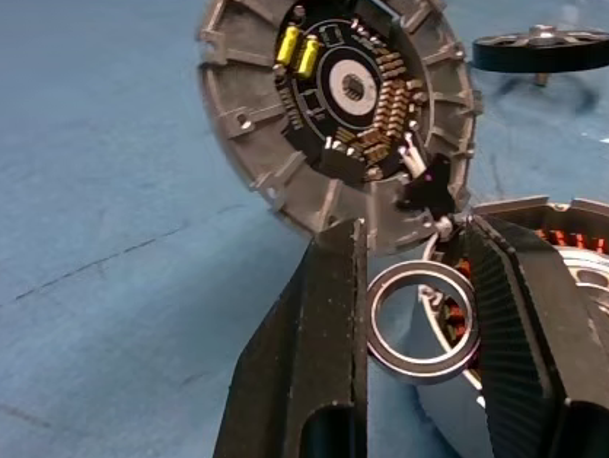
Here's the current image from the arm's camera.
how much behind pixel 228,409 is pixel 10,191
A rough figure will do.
~6 inches
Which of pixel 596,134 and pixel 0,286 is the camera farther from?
pixel 596,134
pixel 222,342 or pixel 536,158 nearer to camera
pixel 222,342
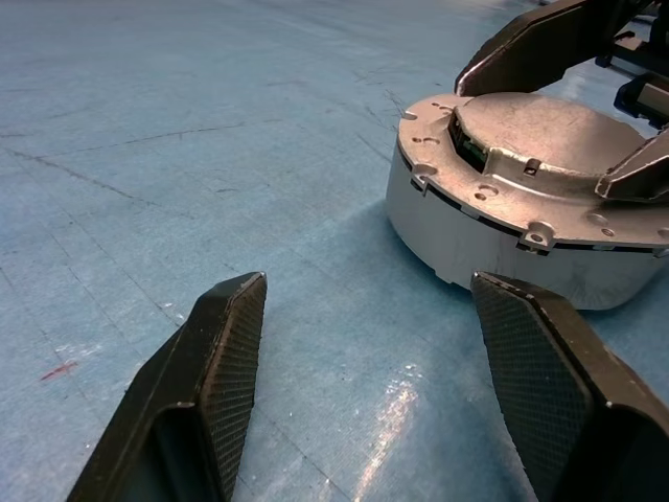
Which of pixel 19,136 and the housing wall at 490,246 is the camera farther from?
pixel 19,136
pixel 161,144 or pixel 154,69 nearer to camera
pixel 161,144
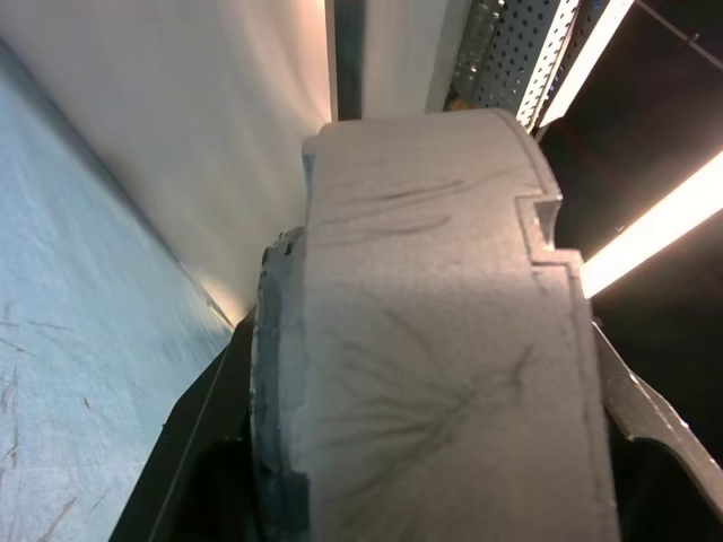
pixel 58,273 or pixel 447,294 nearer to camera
pixel 447,294
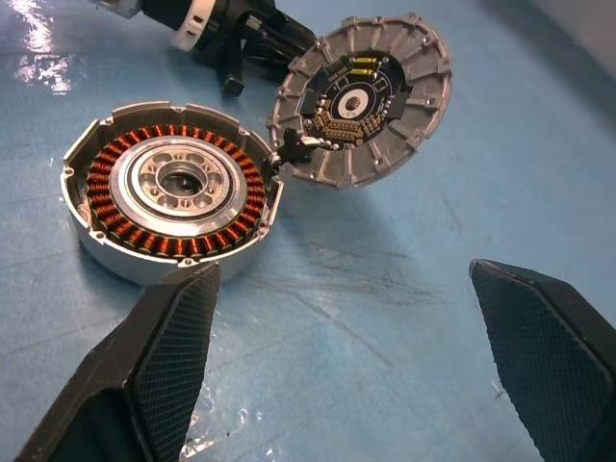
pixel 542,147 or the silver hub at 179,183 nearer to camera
the silver hub at 179,183
